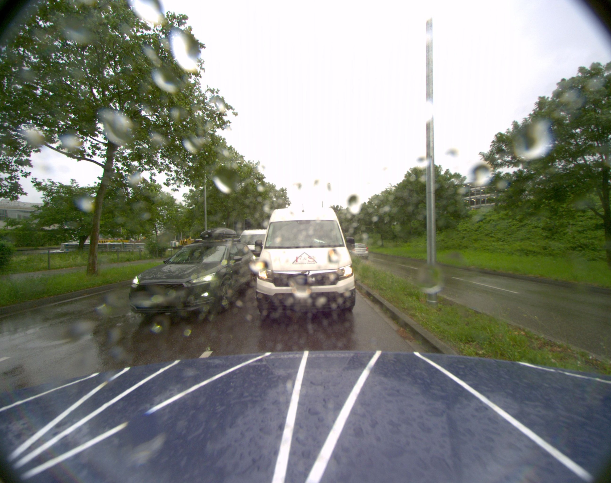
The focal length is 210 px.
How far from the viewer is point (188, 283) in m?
4.24

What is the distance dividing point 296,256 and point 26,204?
88.4 meters

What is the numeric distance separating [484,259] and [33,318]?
2188cm

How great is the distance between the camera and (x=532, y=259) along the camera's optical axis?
14068mm

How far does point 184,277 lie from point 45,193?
3243 cm

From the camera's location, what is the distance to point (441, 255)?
20.0m

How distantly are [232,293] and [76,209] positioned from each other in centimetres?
3031

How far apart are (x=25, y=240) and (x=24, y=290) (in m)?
32.8

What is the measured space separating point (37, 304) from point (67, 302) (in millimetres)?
638

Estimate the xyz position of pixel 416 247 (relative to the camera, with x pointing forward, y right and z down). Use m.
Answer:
(31.49, 16.17, 0.45)

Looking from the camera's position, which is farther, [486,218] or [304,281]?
[486,218]

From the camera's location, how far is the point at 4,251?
1253 cm

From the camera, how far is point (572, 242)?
1442 cm

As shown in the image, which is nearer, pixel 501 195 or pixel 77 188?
pixel 501 195

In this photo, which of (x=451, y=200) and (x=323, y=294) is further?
(x=451, y=200)

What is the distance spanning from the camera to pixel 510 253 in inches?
663

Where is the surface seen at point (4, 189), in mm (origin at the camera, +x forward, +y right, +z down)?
(8523, -12012, -2150)

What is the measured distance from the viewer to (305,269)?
3.94m

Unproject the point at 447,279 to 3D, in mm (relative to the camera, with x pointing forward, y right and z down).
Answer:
(9997, 6548, 1661)

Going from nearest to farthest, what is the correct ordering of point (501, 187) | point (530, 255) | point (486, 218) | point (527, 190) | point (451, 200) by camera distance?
point (527, 190), point (501, 187), point (530, 255), point (451, 200), point (486, 218)

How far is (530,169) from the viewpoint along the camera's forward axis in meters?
9.30

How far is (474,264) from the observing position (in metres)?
13.3

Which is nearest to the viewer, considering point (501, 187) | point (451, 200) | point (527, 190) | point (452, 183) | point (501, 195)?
point (527, 190)
